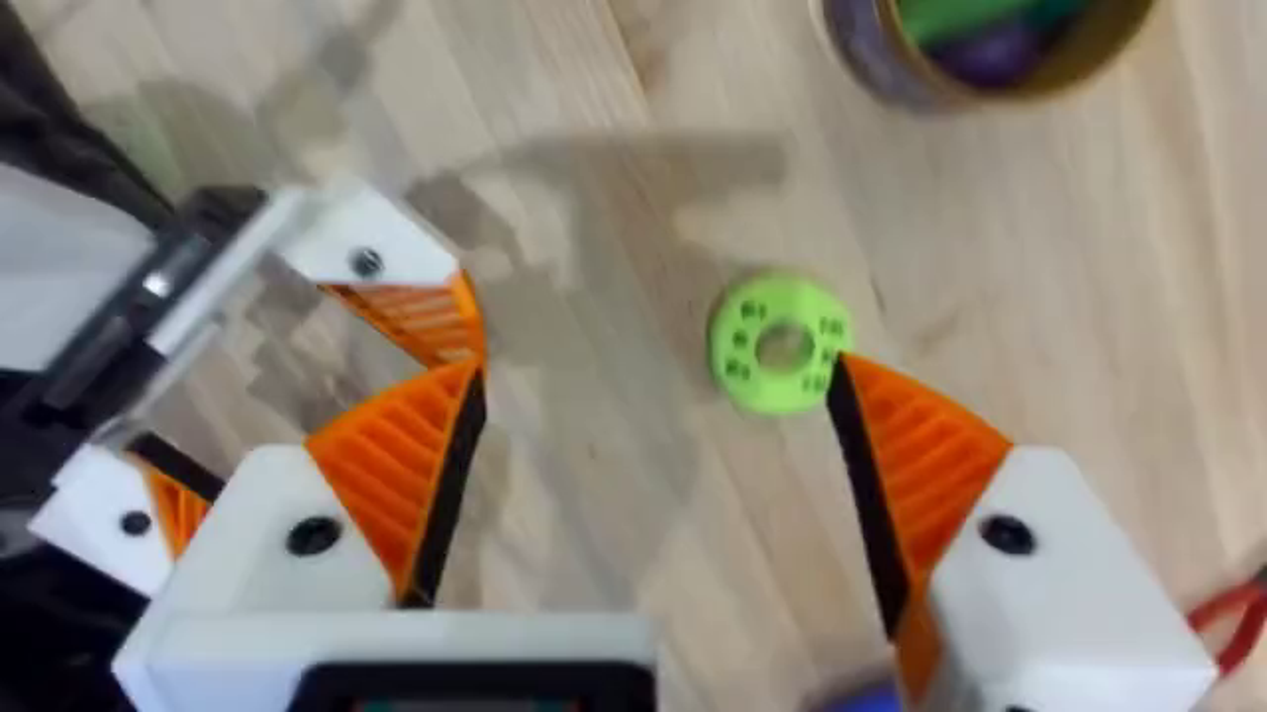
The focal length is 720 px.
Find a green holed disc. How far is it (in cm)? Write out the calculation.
Pixel: (780, 329)
Edges: (742, 404), (809, 280)
Size in pixels = √((809 − 742)² + (404 − 280)²) = 141 px
Physical size ≈ 8.7 cm
Distance from the camera = focal length × physical size ÷ size in pixels = 720 × 8.7 ÷ 141 = 44.4 cm
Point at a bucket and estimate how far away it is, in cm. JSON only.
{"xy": [907, 76], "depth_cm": 36.8}
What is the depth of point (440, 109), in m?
0.411
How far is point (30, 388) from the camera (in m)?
0.231
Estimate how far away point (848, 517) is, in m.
0.507
